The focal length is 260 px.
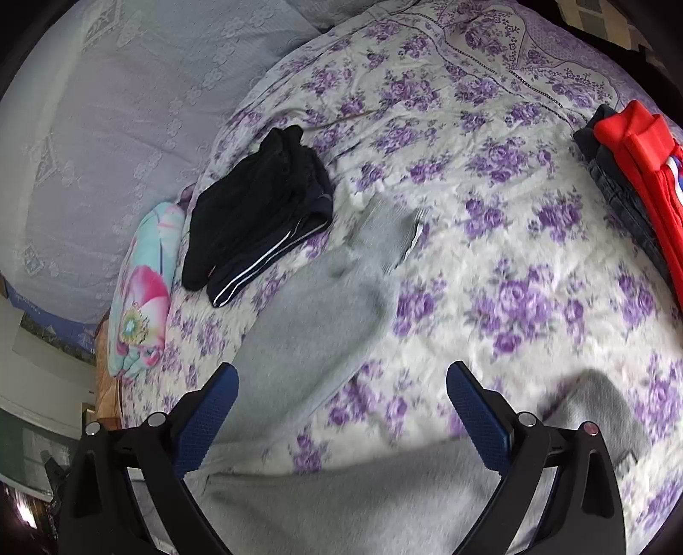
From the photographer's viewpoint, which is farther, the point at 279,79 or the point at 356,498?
the point at 279,79

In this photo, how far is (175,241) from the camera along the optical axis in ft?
1.923

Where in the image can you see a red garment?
(640,170)

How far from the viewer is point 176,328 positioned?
47.6 cm

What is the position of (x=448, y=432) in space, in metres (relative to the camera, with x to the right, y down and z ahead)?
(0.079, 0.106, 0.165)

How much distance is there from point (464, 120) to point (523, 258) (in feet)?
0.708

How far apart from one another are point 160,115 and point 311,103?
15.07 inches

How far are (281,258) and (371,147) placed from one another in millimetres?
203

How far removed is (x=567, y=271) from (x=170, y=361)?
2.029 ft

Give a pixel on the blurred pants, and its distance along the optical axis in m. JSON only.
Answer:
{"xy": [316, 316], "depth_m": 0.233}

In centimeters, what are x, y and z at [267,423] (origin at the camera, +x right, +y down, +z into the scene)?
(-8.3, 14.3, 25.2)

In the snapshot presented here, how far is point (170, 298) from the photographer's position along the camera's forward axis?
0.530 m

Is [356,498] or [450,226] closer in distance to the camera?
[356,498]

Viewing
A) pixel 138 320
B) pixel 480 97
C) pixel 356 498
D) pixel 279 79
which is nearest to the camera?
pixel 356 498

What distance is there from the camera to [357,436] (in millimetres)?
204

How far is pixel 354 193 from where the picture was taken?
0.310 metres

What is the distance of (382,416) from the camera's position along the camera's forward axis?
0.655 ft

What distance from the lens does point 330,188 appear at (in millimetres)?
348

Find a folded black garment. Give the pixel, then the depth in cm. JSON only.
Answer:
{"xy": [255, 209], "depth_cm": 30.7}

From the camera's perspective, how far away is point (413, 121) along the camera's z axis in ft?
1.031
